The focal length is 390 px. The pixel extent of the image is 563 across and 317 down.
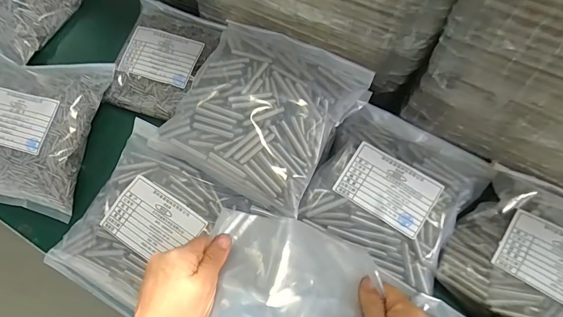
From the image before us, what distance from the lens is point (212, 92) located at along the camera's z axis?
1.421 ft

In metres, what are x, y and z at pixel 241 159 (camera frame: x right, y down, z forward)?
(-0.043, 0.001, 0.415)

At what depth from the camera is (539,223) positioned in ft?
1.39

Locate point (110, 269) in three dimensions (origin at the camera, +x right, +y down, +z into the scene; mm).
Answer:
(-182, 118, 398)

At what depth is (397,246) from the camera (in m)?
0.42

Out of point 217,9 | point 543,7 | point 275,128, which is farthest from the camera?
point 217,9

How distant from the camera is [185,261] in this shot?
0.998ft

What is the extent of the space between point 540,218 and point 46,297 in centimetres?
217.1

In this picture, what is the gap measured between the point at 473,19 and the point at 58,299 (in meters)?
2.24

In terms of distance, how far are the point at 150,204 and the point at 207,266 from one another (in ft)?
0.44

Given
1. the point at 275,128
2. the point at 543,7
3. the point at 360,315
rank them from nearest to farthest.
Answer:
1. the point at 543,7
2. the point at 360,315
3. the point at 275,128

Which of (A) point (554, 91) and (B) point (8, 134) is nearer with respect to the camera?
(A) point (554, 91)

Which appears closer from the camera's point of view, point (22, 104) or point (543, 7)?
point (543, 7)

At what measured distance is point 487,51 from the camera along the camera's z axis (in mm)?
337

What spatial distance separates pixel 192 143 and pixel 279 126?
99 millimetres

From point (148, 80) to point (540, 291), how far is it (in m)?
0.49

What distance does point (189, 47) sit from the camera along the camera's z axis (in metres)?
0.50

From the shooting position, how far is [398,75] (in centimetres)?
45.0

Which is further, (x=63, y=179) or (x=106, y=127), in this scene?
(x=106, y=127)

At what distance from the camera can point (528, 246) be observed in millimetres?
414

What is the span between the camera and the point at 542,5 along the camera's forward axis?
0.942 ft

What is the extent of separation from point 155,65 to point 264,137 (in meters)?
0.19

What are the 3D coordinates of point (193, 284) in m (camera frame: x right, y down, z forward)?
(-0.069, 0.097, 0.293)
